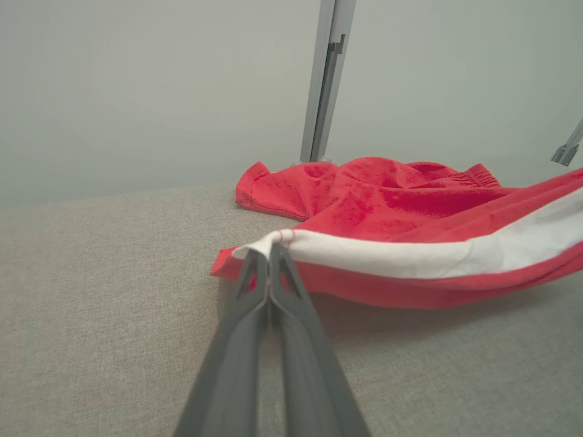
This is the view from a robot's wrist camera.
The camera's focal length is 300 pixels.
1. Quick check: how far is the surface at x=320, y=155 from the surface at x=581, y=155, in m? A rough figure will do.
1.04 meters
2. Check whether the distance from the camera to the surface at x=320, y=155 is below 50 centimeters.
Nope
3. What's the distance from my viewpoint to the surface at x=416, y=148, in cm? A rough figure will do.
84 centimeters
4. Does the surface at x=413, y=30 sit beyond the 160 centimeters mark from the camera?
Nope
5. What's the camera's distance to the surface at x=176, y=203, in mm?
326 millimeters
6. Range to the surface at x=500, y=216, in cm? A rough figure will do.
20 centimeters
